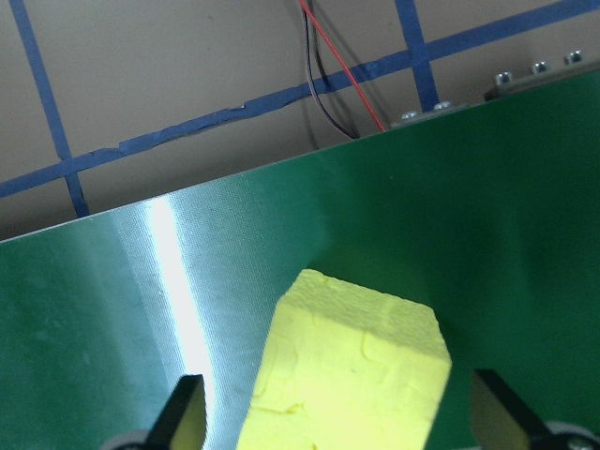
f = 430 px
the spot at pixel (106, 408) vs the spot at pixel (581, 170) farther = The spot at pixel (106, 408)
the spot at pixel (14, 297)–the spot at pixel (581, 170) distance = 0.281 m
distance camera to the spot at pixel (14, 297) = 0.233 m
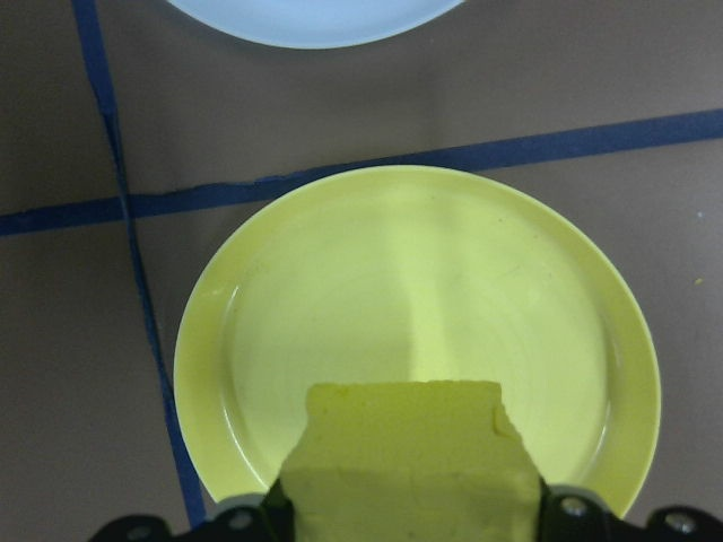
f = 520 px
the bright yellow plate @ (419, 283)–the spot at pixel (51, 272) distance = 0.176 m
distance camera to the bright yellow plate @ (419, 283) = 0.222 m
